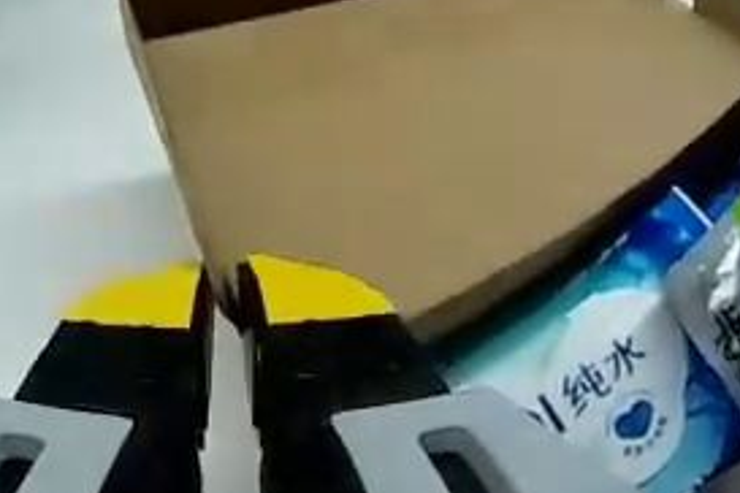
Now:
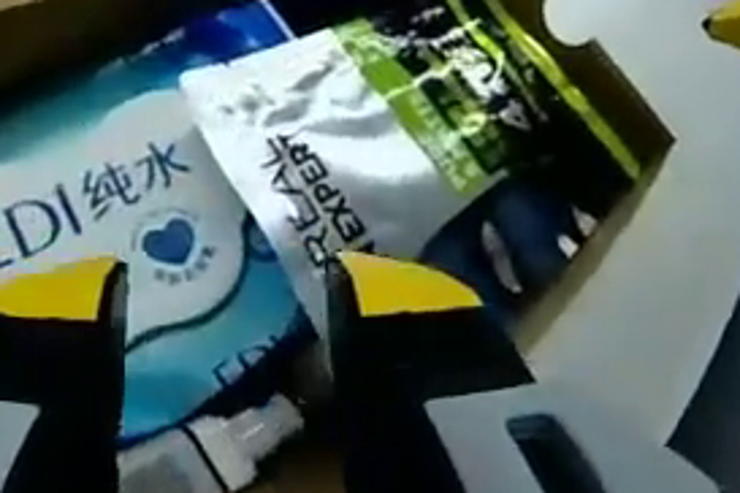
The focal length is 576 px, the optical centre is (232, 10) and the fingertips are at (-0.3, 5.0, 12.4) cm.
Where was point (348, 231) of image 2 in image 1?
out of view
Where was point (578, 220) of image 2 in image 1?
out of view
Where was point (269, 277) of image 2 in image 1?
[704, 430]
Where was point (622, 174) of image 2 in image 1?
out of view
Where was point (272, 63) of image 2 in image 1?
[705, 251]
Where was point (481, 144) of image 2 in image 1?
out of view
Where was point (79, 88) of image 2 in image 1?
[548, 303]
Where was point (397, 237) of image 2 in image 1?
out of view
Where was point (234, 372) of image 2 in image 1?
out of view
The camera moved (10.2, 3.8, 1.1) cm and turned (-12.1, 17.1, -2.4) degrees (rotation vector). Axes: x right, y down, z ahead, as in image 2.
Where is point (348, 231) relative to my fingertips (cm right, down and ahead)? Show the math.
In image 1: out of view, so can't triangulate
Depth ≈ 15.1 cm
Right of the camera ≈ 3.3 cm
Down from the camera ≈ 6.2 cm
From the fingertips = (right, down, depth) − fingertips = (3.3, 6.2, 15.1) − (-0.3, 5.0, 12.4) = (3.6, 1.2, 2.7) cm
If I closed now, would that point be between the fingertips? no
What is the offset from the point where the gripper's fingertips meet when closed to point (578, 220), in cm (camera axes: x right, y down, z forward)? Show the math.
In image 1: out of view, so can't triangulate
Depth ≈ 17.1 cm
Right of the camera ≈ 12.6 cm
Down from the camera ≈ 7.6 cm
From the fingertips = (right, down, depth) − fingertips = (12.6, 7.6, 17.1) − (-0.3, 5.0, 12.4) = (12.9, 2.6, 4.7) cm
If I closed now, would that point be between the fingertips? no
